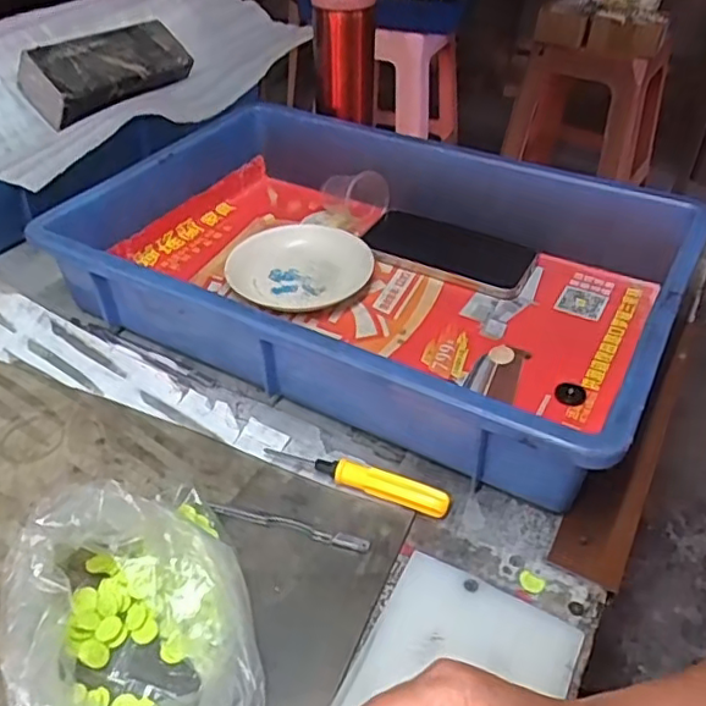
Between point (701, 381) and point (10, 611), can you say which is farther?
point (701, 381)

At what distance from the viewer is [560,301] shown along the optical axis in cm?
54.2

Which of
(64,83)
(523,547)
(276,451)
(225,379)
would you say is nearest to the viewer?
(523,547)

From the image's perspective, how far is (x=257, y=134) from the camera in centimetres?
65.6

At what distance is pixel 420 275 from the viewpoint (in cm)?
56.9

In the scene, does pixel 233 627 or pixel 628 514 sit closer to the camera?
pixel 233 627

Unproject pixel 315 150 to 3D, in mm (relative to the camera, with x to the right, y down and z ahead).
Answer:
(-35, -191, 643)

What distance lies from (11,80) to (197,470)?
1.371 feet

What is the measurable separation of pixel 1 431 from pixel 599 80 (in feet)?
4.69

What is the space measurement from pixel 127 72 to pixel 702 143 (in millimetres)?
1631

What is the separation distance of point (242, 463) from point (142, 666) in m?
0.13

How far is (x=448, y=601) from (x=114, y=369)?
0.29 meters

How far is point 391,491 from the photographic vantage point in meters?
0.40

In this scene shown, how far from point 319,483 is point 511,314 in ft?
0.70

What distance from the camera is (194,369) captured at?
1.609ft

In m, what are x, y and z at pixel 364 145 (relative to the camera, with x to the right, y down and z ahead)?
(0.010, -0.186, 0.614)

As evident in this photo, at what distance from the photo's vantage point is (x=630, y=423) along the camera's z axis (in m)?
0.34

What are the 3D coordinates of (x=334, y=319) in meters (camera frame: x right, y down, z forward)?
(-0.015, -0.026, 0.525)

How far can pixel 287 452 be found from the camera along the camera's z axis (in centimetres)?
43.9

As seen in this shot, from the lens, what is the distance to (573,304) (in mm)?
539

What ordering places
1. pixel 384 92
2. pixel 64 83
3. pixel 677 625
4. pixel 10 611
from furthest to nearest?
pixel 384 92, pixel 677 625, pixel 64 83, pixel 10 611

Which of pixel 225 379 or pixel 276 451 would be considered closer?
pixel 276 451

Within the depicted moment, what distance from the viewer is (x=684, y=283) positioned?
426mm
